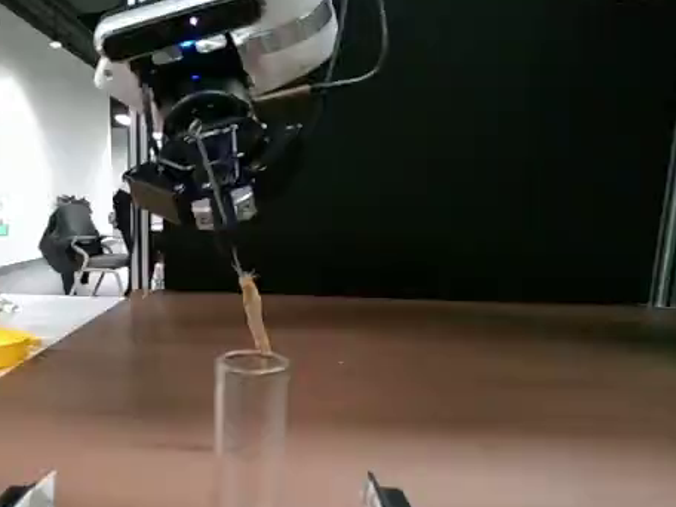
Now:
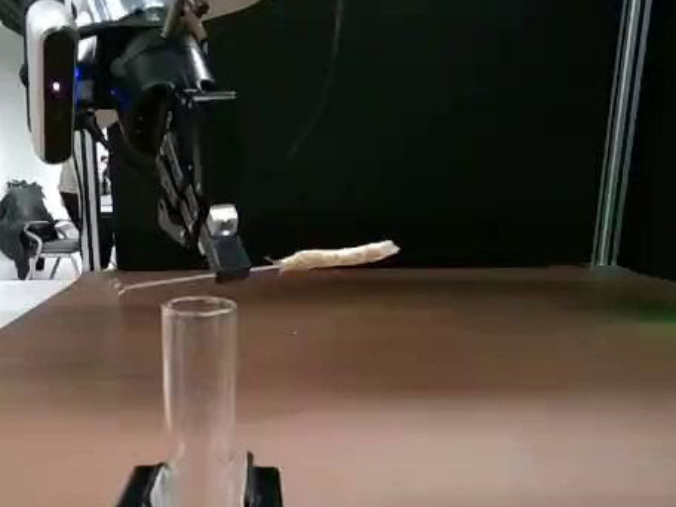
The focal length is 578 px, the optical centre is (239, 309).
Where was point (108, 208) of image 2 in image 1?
[159, 226]
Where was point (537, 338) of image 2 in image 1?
[591, 381]
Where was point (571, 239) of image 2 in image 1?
[627, 278]
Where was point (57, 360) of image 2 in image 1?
[108, 378]
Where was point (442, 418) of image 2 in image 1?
[493, 459]
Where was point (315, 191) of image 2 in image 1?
[363, 221]
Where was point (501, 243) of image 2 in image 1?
[553, 280]
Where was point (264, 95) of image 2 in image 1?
[317, 125]
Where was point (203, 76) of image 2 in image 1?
moved
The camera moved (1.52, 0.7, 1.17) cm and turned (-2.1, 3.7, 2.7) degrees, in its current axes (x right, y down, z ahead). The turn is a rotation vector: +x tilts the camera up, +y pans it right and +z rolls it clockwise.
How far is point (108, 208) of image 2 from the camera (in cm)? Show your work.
In image 1: (159, 226)
Lens distortion: small
Corrected for the turn = (159, 226) rotated by (2.1, -3.7, -2.7) degrees = (116, 208)
Parallax in x = 116 - 108 = 8 px, too small to triangulate
Depth by eye ≈ 129.7 cm
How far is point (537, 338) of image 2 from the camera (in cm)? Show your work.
In image 1: (591, 381)
Lens distortion: small
Corrected for the turn = (591, 381) rotated by (2.1, -3.7, -2.7) degrees = (543, 342)
Parallax in x = 543 - 537 = 6 px, too small to triangulate
Depth by eye ≈ 73.1 cm
